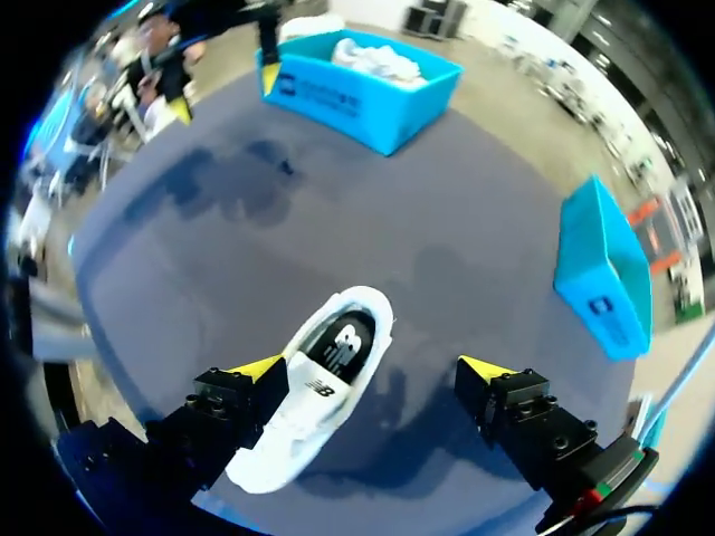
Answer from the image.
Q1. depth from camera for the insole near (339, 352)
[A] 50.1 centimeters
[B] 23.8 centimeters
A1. B

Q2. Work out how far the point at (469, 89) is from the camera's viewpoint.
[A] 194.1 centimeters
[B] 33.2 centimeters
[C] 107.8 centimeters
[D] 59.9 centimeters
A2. D

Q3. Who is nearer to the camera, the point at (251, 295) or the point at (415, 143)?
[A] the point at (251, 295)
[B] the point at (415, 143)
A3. A

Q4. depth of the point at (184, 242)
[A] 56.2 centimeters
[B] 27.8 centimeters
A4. B

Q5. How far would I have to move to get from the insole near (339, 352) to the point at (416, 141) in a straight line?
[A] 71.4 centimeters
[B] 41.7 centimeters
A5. B

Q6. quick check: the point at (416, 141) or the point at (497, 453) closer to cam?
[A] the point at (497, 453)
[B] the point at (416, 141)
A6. A

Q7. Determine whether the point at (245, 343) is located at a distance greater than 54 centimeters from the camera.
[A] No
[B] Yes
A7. A

